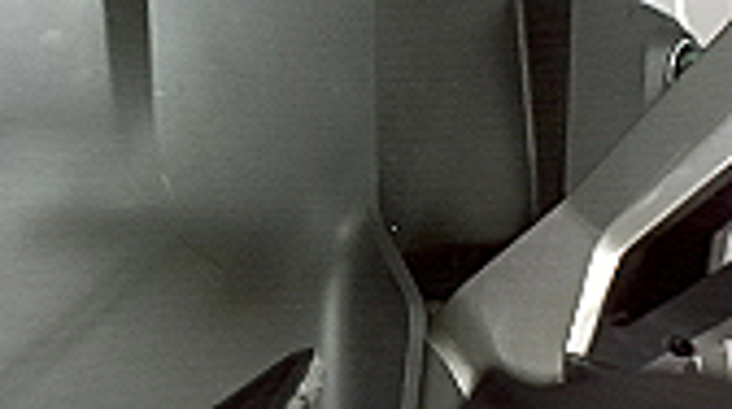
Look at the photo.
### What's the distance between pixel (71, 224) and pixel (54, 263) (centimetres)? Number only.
1.8

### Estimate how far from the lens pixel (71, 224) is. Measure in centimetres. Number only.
16.6

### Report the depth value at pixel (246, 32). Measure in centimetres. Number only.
19.7

